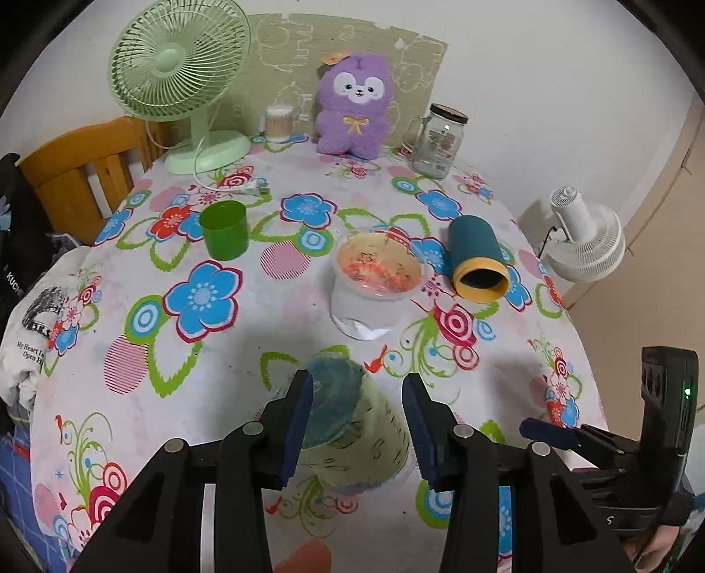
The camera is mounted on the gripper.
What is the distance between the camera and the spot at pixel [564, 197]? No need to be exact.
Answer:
52 centimeters
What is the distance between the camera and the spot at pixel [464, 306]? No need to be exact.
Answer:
29 centimeters
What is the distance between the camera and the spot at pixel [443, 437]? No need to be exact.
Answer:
8 centimeters
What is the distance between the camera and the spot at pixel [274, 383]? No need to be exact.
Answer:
21 centimeters
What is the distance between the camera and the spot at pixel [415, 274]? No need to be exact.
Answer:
22 centimeters
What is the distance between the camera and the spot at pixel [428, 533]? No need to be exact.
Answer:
15 centimeters
